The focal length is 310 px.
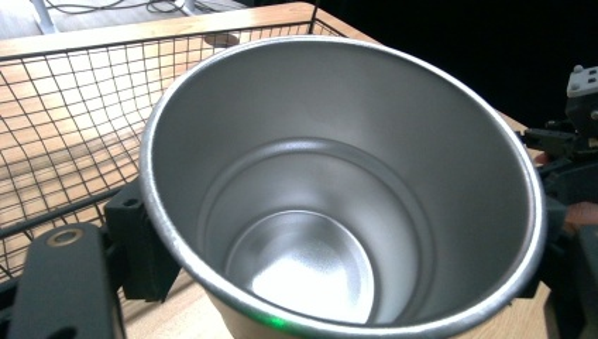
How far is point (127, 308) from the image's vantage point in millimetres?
183

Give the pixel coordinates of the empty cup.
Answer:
[332,212]

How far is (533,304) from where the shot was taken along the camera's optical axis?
23.4 cm

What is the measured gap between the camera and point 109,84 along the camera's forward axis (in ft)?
1.071

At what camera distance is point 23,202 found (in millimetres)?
219

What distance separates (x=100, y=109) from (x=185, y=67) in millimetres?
113

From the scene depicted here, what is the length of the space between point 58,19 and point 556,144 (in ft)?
6.335

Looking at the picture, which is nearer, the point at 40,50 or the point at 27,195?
the point at 27,195

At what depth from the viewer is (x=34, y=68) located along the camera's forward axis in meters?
0.319

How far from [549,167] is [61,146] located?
410 millimetres

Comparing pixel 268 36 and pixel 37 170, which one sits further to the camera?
pixel 268 36

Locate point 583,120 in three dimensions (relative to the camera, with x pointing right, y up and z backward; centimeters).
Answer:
(21.4, 3.7, -22.9)

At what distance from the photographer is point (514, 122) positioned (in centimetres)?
41.6

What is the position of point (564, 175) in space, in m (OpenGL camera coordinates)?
(0.201, -0.005, -0.229)

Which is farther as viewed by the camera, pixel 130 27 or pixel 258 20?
pixel 258 20

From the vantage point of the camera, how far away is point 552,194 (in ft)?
0.777

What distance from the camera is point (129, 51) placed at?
0.371 m

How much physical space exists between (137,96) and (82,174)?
0.296ft

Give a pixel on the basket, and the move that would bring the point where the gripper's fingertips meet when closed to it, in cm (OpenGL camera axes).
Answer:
(64,133), offset (-21.9, 3.4, -15.9)
